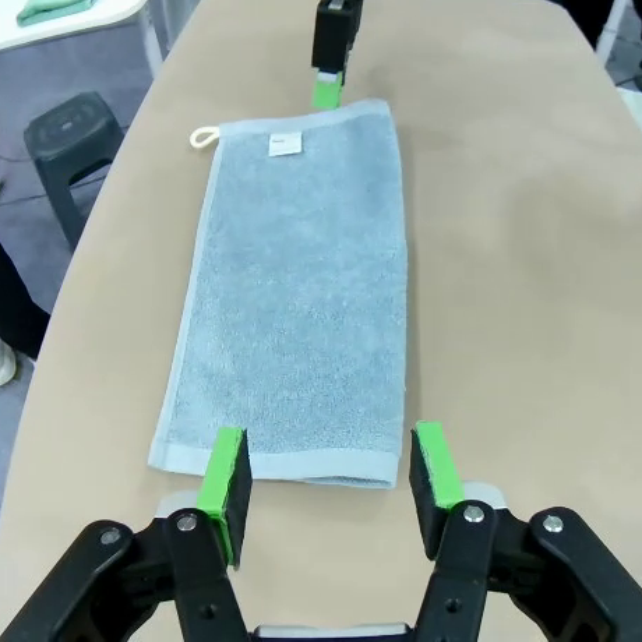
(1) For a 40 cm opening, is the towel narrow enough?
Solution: Yes
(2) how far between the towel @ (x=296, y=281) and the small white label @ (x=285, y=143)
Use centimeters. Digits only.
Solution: 16.6
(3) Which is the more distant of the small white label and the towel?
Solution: small white label
